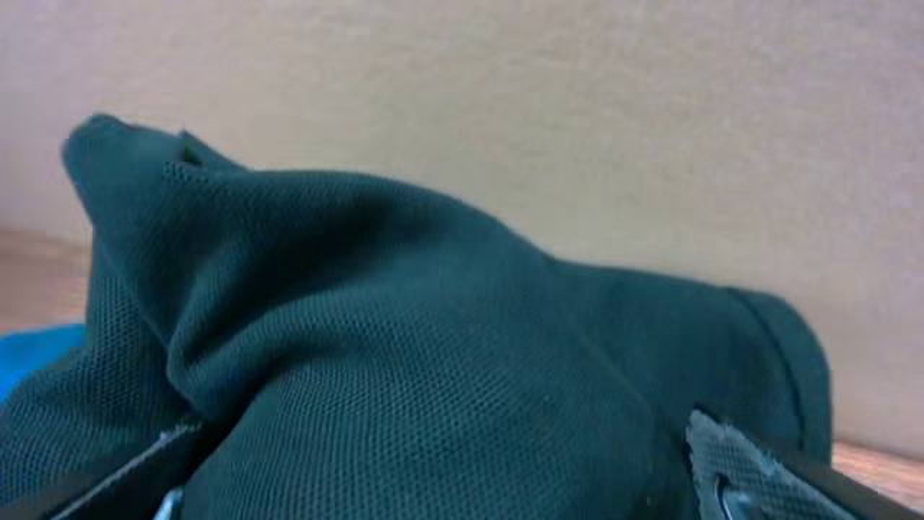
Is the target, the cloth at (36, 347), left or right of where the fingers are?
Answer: left
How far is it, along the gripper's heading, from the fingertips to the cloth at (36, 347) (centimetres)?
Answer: 5.9
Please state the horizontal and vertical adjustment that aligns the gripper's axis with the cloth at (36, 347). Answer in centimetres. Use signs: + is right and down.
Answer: [-14.6, 2.5]
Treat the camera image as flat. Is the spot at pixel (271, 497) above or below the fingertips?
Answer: below
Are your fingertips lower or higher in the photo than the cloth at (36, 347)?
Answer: lower
